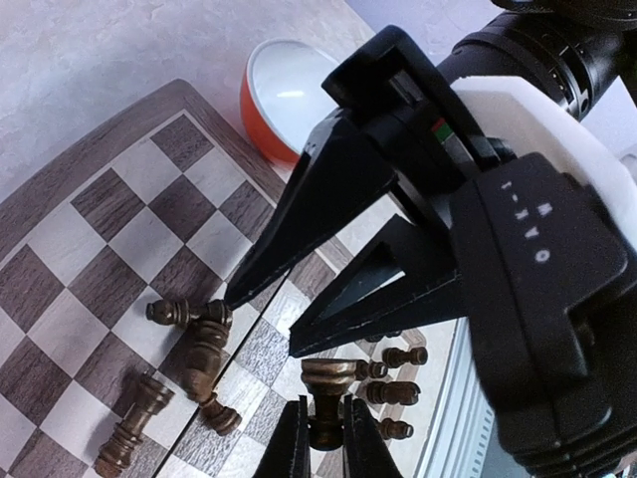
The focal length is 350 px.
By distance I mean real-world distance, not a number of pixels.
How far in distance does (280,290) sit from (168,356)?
0.079 metres

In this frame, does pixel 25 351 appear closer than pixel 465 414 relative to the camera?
Yes

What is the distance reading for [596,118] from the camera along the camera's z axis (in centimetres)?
47.5

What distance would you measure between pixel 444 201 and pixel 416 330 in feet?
0.710

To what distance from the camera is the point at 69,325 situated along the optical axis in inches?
5.14

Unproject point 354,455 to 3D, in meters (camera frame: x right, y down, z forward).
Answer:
(0.008, 0.046, 0.066)

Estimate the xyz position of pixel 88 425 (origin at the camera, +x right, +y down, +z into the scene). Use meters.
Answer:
(-0.106, 0.085, 0.121)

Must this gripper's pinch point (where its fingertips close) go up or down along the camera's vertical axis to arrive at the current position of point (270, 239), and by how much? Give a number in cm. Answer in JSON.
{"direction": "up", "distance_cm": 5.1}

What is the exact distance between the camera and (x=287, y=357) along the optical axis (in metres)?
0.201

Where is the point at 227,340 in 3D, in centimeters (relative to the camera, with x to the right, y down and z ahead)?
(-5.0, 5.4, 18.0)

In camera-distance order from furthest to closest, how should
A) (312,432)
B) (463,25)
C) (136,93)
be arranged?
(463,25) → (136,93) → (312,432)

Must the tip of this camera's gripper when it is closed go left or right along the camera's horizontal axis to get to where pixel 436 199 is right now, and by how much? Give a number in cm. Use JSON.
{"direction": "right", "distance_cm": 3.1}

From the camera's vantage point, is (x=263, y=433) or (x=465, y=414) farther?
(x=465, y=414)

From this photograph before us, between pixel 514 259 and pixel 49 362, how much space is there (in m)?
0.175

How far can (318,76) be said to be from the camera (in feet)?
0.892

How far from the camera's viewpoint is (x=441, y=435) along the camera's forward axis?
1.004 feet

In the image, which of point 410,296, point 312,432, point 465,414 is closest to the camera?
point 312,432

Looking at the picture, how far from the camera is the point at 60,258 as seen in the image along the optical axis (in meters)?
0.136

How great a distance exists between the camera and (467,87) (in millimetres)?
81

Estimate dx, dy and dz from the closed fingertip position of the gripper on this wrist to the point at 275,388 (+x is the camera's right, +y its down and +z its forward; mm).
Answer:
(-27, 35, 95)

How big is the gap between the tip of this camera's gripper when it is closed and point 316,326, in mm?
45

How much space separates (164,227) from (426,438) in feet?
0.967

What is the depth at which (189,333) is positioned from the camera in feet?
0.551

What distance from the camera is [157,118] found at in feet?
0.622

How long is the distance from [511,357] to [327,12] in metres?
0.490

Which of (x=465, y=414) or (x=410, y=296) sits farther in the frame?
(x=465, y=414)

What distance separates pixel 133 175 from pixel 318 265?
0.130m
